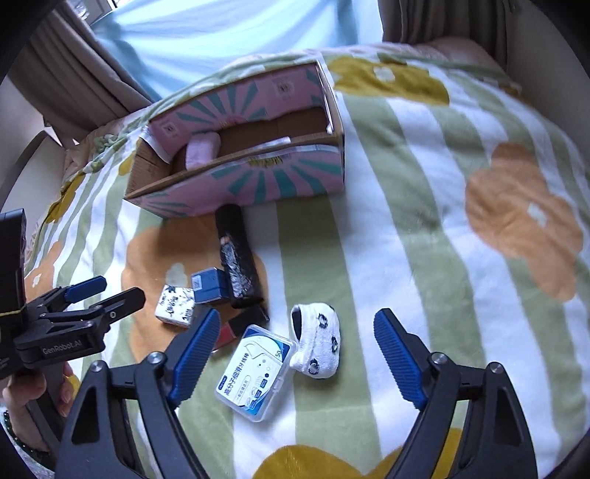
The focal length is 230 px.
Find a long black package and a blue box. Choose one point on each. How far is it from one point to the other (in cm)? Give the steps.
Long black package: at (237, 262), depth ≈ 25.4 cm
Blue box: at (206, 286), depth ≈ 23.8 cm
Gap in the image plane ≈ 4.3 cm
Depth gap = 25.4 − 23.8 = 1.6 cm
Total distance = √(gap in the image plane² + depth gap²) = √(4.3² + 1.6²) = 4.6 cm
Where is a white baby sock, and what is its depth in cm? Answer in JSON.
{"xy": [317, 341], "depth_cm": 18.3}
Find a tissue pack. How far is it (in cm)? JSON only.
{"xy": [174, 308], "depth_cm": 24.4}
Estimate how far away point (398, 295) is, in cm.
21.6
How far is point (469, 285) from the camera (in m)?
0.20
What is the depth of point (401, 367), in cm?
7.7
